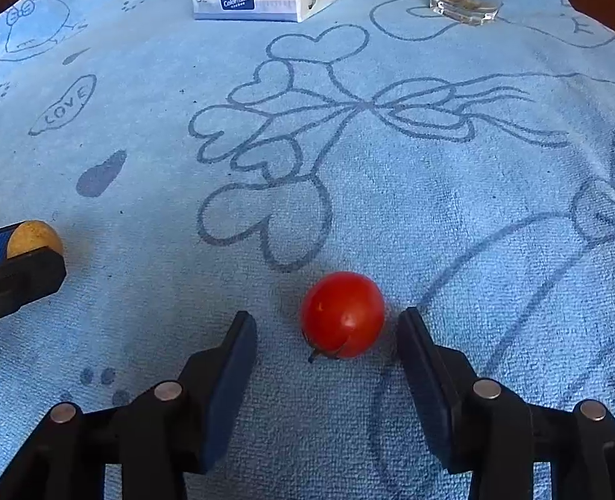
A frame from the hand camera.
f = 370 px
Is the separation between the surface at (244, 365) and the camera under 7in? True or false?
true
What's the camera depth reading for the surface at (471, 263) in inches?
5.2
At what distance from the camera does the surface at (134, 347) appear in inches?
5.0
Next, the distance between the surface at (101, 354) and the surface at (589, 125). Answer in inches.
10.8
